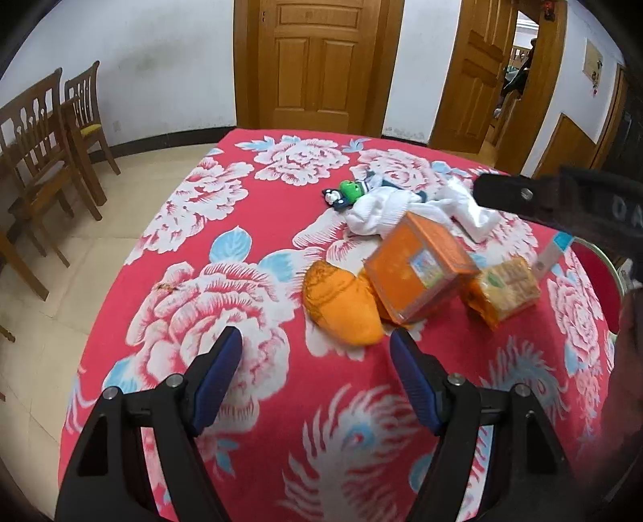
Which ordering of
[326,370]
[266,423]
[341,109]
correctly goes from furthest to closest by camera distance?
1. [341,109]
2. [326,370]
3. [266,423]

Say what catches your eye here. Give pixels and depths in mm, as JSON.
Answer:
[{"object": "cracker packet", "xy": [506, 291], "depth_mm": 140}, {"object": "red flowered cloth", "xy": [249, 225], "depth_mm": 193}, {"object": "small green toy", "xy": [350, 189], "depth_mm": 207}, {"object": "orange peel", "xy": [342, 305], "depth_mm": 126}, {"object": "orange box", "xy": [418, 273], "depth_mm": 116}]

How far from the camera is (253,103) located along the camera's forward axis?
1392mm

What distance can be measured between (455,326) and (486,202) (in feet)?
0.28

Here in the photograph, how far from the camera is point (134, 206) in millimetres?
1036

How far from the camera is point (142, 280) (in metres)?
0.15

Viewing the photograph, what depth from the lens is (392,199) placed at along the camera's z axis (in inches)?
6.74

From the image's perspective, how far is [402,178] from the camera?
0.868 ft

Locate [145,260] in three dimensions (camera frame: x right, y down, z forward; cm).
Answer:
(-13.8, -0.5, 16.1)

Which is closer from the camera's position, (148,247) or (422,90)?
(148,247)

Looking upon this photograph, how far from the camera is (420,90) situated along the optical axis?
45.93 inches

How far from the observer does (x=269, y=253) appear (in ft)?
0.57

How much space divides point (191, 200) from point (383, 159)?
0.23 meters

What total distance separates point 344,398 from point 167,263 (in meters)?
0.15

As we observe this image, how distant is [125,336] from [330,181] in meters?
0.23

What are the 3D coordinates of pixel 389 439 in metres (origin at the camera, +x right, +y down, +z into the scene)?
(0.036, 0.089, 0.100)

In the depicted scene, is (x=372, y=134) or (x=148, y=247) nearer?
(x=148, y=247)

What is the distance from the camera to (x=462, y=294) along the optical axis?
0.522ft
